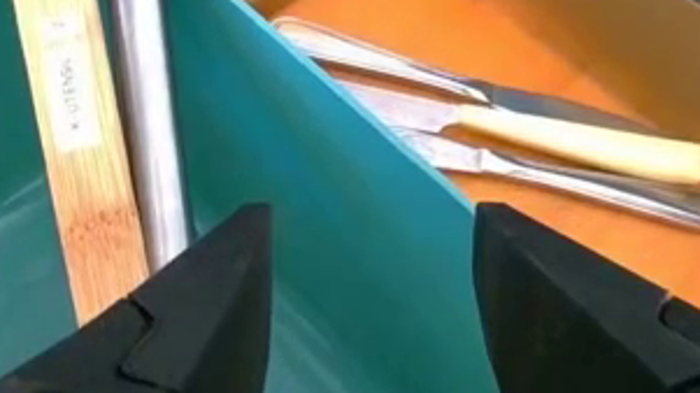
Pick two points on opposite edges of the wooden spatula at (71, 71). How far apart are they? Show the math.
Physical size ≈ 2.2 cm
Edge pixels: (29, 80), (109, 65)
Size in pixels = √((109 − 29)² + (80 − 65)²) = 81 px
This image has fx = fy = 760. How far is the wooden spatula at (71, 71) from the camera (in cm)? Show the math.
Distance = focal length × physical size / size in pixels = 760 × 2.2 / 81 = 20.6 cm
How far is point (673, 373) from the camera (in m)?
0.060
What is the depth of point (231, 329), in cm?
7.5
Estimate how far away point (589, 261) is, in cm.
8.4
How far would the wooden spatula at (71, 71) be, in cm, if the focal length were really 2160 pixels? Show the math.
Distance = focal length × physical size / size in pixels = 2160 × 2.2 / 81 = 58.7 cm
